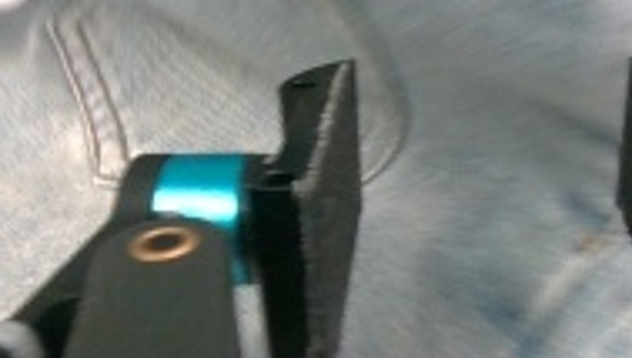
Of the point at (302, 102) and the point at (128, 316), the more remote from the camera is the point at (302, 102).
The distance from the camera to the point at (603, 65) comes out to 6.1 inches.
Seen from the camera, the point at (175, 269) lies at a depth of 2.9 inches.
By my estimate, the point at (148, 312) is 2.7 inches from the camera.
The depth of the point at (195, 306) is 2.7 inches.
